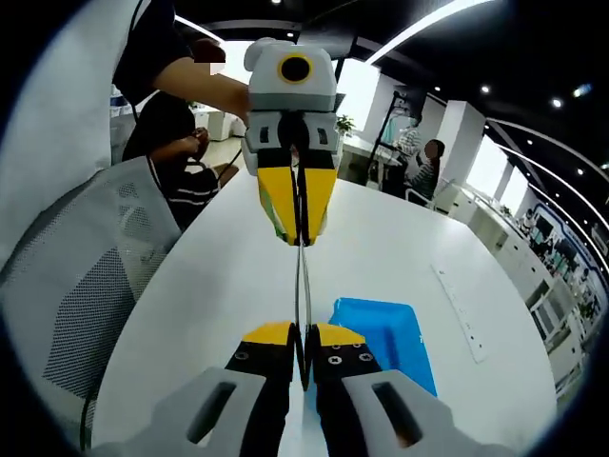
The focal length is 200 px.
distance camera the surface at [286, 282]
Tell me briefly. Along the camera's viewing axis, the surface at [286, 282] is 304 mm out.
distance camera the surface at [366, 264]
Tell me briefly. Along the camera's viewing axis, the surface at [366, 264] is 389 mm out.
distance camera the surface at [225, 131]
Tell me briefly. Along the camera's viewing axis, the surface at [225, 131] is 3716 mm out.
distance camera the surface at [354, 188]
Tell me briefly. Along the camera's viewing axis, the surface at [354, 188] is 758 mm out.
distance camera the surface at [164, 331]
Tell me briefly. Along the camera's viewing axis, the surface at [164, 331] is 177 mm out.
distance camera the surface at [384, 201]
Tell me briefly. Along the camera's viewing axis, the surface at [384, 201] is 735 mm out.
